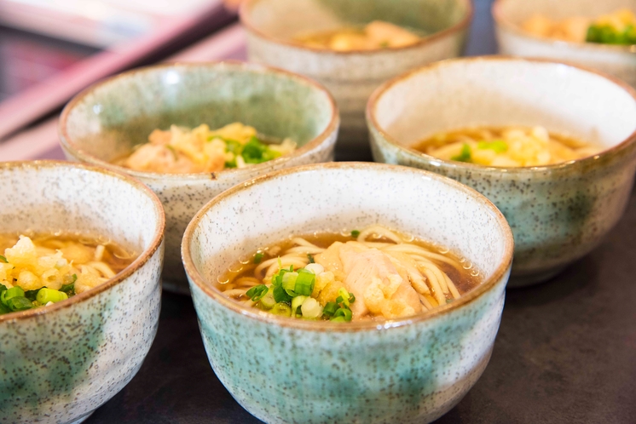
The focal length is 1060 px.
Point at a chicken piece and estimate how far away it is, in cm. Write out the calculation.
Position in the image: (377, 283)
Edges: (339, 248), (412, 314)
Span in pixels = sqrt((412 - 339)**2 + (314 - 248)**2) = 98 px
True span ~ 3.6 cm
Depth = focal length * true span / span in pixels = 1060 * 3.6 / 98 = 38.9 cm
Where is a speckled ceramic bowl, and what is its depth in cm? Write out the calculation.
Position in the image: (198, 106)
Edges: (62, 144), (336, 113)
Span in pixels = sqrt((336 - 62)**2 + (144 - 113)**2) = 276 px
True span ~ 13.7 cm
Depth = focal length * true span / span in pixels = 1060 * 13.7 / 276 = 52.6 cm
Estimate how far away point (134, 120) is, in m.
0.532
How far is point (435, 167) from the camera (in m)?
0.429
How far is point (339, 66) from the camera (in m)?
0.530
